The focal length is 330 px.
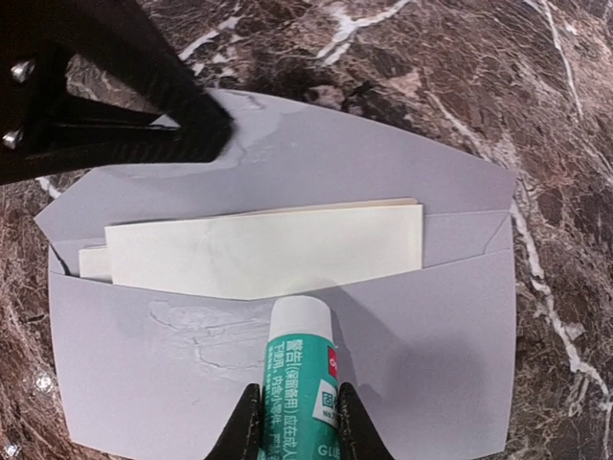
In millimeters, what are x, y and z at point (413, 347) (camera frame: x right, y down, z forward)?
(45, 46, 118)

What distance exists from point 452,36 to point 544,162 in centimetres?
7.3

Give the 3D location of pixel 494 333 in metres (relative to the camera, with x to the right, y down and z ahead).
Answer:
(0.081, 0.042, 0.115)

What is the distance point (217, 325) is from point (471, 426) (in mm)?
119

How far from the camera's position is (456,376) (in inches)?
4.52

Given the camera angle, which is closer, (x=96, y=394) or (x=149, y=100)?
(x=149, y=100)

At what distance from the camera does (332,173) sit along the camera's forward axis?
11.1cm

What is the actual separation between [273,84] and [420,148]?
0.069 m

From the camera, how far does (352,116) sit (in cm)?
9.8

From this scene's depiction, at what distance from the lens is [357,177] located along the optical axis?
0.112 meters

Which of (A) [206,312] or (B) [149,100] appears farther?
(A) [206,312]

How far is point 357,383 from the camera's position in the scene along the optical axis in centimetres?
11.8

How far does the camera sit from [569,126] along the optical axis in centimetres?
11.7

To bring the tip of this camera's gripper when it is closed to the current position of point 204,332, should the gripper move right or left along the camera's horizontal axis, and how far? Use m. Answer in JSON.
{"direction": "left", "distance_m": 0.038}

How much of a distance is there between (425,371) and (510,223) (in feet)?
0.229

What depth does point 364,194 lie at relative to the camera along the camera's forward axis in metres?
0.116

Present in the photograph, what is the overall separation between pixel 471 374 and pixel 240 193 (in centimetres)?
11.8

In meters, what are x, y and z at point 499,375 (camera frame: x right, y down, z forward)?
(0.086, 0.062, 0.112)

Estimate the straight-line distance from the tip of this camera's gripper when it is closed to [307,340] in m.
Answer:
0.020

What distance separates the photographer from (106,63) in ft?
0.203

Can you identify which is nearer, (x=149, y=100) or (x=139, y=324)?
(x=149, y=100)

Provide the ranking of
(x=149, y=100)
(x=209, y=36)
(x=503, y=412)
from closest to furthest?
(x=149, y=100)
(x=503, y=412)
(x=209, y=36)

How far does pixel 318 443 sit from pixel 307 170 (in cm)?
8.3

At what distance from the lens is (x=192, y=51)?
140mm

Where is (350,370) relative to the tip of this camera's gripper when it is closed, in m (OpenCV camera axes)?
(0.020, 0.002, 0.026)

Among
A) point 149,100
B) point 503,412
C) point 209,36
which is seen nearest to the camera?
point 149,100

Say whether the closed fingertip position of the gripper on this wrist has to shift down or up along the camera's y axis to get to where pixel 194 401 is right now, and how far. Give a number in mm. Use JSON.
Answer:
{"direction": "down", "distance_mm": 20}
